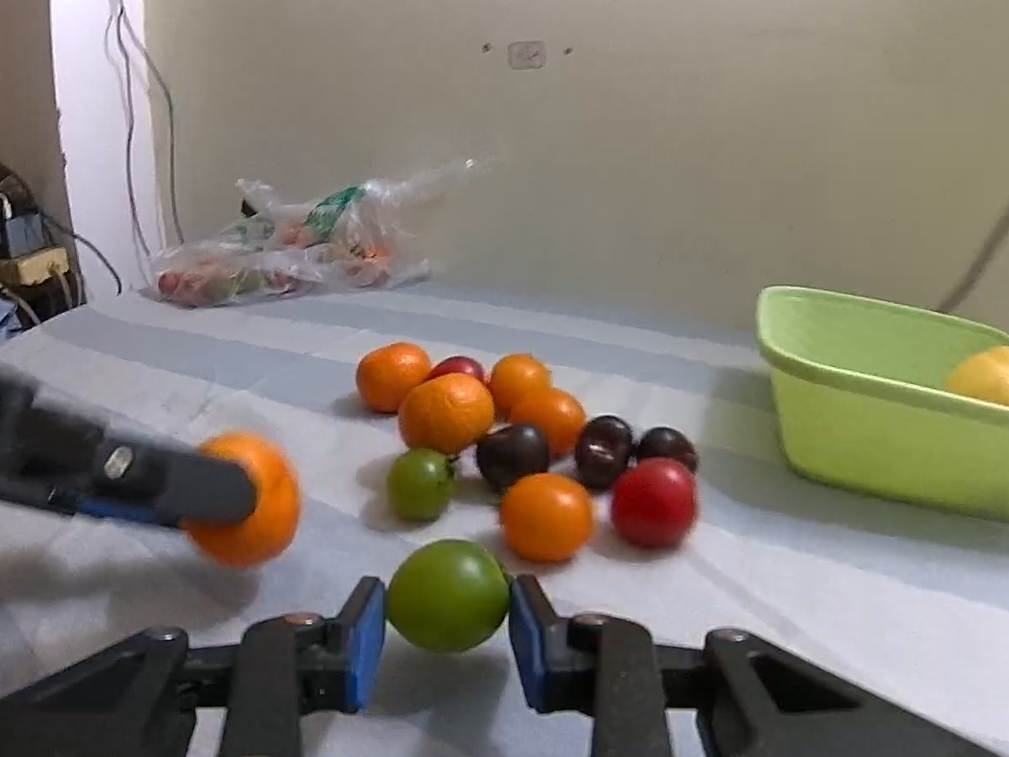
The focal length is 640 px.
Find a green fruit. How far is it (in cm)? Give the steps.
Position in the image: (447, 594)
Edges: (406, 639), (491, 555)
Apparent span = √((491 − 406)² + (639 − 555)²) = 120 px
True span ≈ 2.6 cm
Depth = focal length × true span ÷ apparent span = 640 × 2.6 ÷ 120 = 13.9 cm
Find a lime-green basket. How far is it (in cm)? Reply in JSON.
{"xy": [878, 440], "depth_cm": 20.1}
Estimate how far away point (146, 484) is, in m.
0.139
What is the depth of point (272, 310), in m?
0.518
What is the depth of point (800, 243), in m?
0.411
